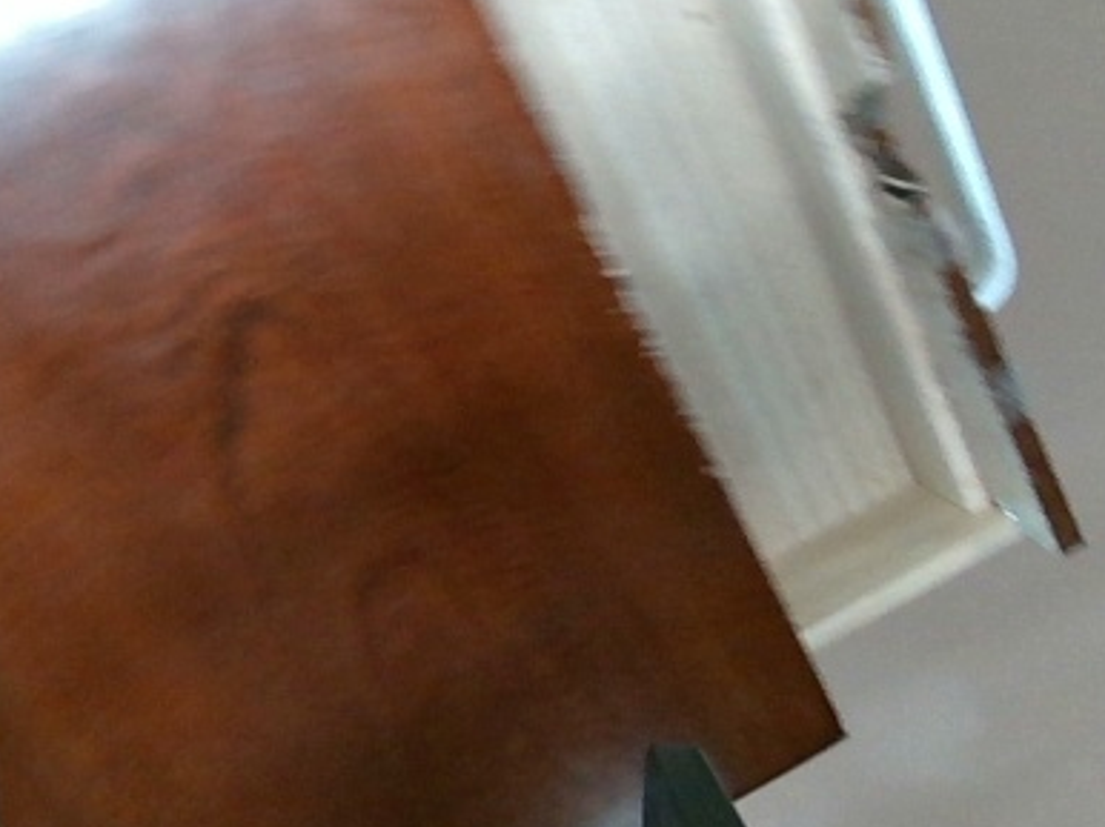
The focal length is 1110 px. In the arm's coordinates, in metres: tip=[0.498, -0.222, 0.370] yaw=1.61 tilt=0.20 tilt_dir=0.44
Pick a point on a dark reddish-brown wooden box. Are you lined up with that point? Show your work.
Dark reddish-brown wooden box: pixel (210, 399)
Spot straight below the gripper: (308, 411)
Offset right in the image ≈ -0.028 m
Offset up in the image ≈ 0.005 m
Image right, in the arm's axes = (cos(yaw), sin(yaw)) = (cos(1.61), sin(1.61)) = (-0.039, 0.999)
Image up, in the arm's axes = (-sin(yaw), cos(yaw)) = (-0.999, -0.039)
Move = offset right · image right + offset up · image up = -0.028 · (-0.039, 0.999) + 0.005 · (-0.999, -0.039) = (-0.004, -0.028) m
Target = tip + move = (0.498, -0.222) + (-0.004, -0.028) = (0.494, -0.250) m
Length of the move = √((-0.004)² + (-0.028)²) = 0.028 m
Lined up (within 0.02 m)? 0.028 ≥ 0.02, so no
